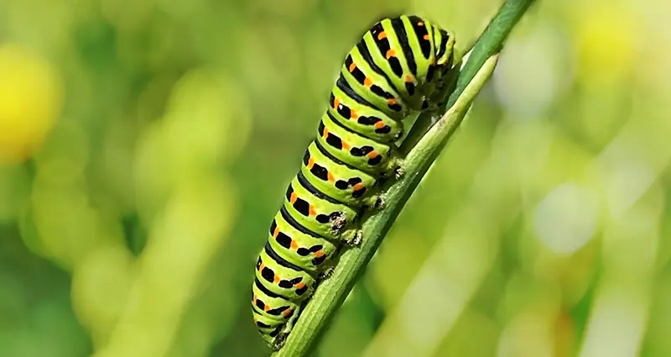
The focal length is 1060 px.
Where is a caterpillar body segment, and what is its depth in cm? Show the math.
Position in the image: (350, 161)
Endpoints: (259, 330), (425, 20)
Size in the image = √((425 − 259)² + (330 − 20)²) = 352 px
Actual size ≈ 3.6 cm
Depth = focal length × actual size / size in the image = 1060 × 3.6 / 352 = 10.8 cm
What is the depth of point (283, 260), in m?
0.11
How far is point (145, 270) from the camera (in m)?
0.13
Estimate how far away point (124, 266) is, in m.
0.14
